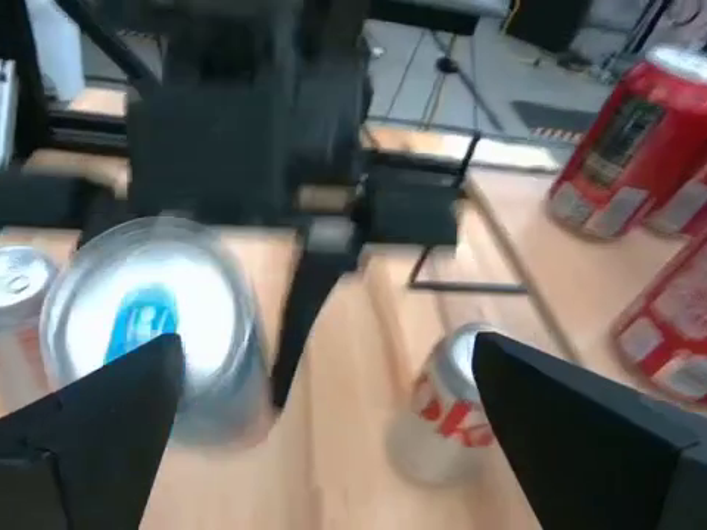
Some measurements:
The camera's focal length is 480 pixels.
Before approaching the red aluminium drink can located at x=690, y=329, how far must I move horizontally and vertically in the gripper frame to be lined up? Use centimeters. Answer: right by 18.7 centimeters / down by 5.5 centimeters
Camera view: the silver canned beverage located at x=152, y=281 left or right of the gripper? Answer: left
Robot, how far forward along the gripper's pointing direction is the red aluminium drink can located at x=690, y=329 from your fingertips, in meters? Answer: 0.112 meters
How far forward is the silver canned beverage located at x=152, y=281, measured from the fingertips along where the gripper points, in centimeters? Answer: 1.6 centimeters
